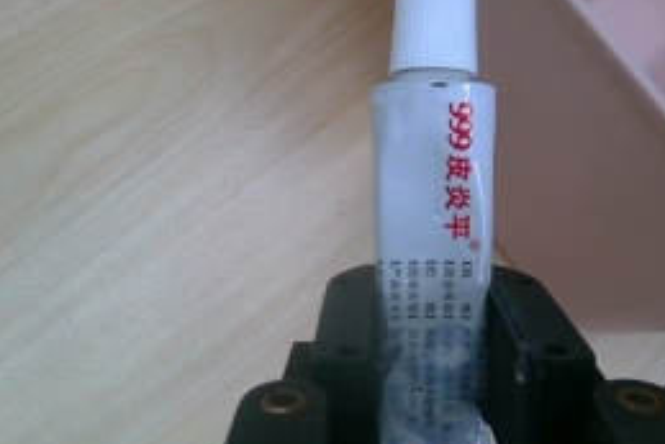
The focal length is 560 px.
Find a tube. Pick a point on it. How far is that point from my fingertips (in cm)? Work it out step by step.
Where the fingertips would meet: at (425, 314), depth ≈ 11.4 cm
Tube: at (435, 288), depth ≈ 9.7 cm
Ahead = object depth - fingertip depth = 9.7 - 11.4 = -1.7 cm
Right of the fingertips ≈ 0.0 cm
Down from the fingertips ≈ -0.6 cm
Total distance = sqrt(ahead^2 + right^2 + down^2) = sqrt((-1.7)^2 + 0.0^2 + (-0.6)^2) = 1.8 cm
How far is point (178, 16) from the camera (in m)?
0.232
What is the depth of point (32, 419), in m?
0.205
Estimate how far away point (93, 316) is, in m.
0.213
